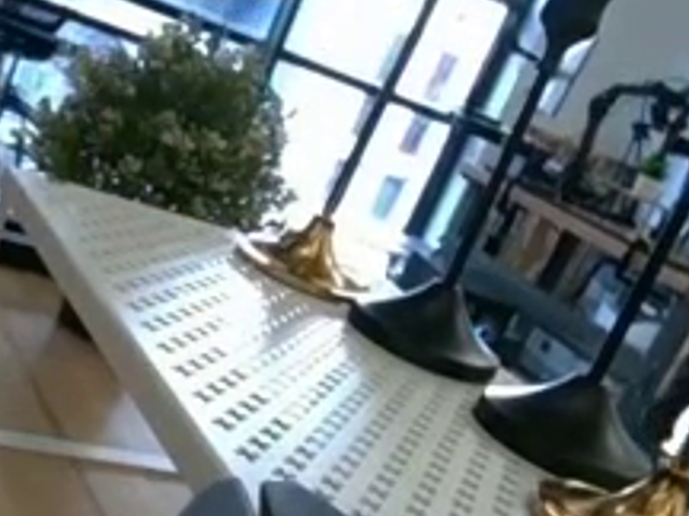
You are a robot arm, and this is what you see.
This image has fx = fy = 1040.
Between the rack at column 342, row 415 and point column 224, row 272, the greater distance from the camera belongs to point column 224, row 272.
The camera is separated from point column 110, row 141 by 0.611 m.
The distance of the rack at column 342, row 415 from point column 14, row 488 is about 0.202 m.
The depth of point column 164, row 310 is 0.355 m.
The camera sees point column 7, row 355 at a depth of 0.595 m.
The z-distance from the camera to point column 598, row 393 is 0.394 m.
